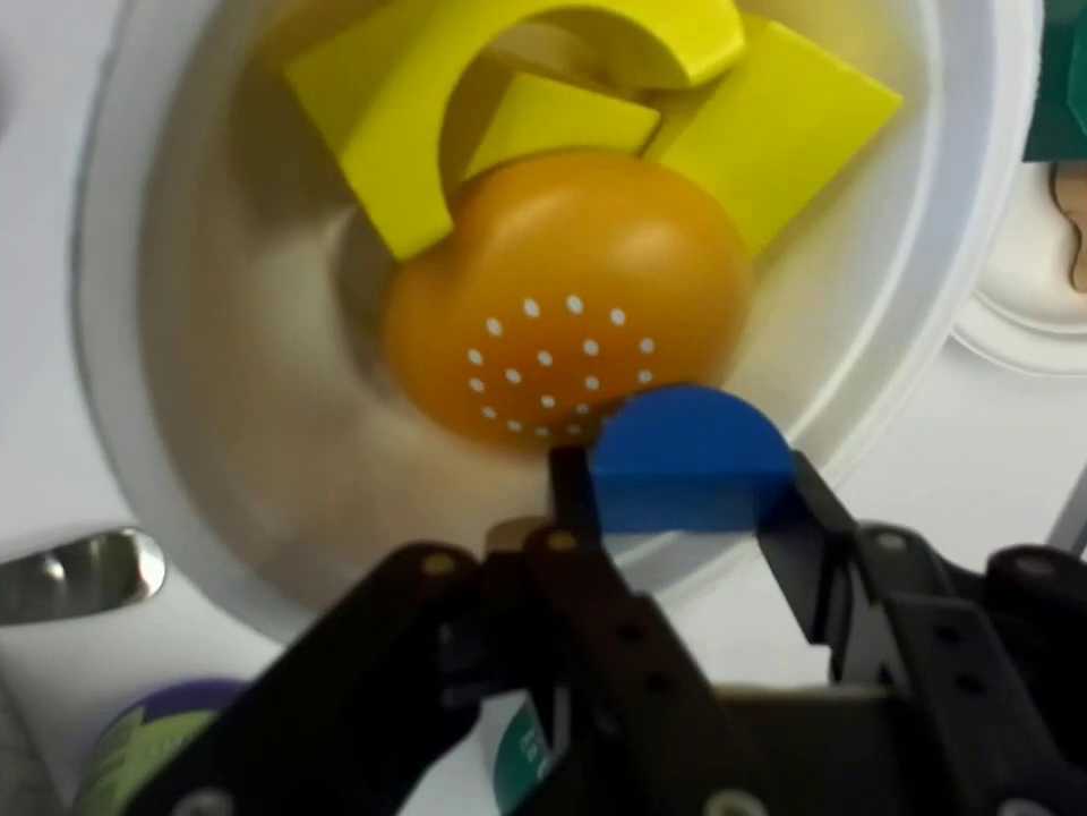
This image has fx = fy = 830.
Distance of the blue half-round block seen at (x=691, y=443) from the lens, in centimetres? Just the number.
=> 15.1
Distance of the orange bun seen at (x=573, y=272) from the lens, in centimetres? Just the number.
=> 14.4
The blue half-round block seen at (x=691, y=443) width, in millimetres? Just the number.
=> 37
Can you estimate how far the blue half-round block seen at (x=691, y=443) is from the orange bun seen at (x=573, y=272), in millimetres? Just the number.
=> 38
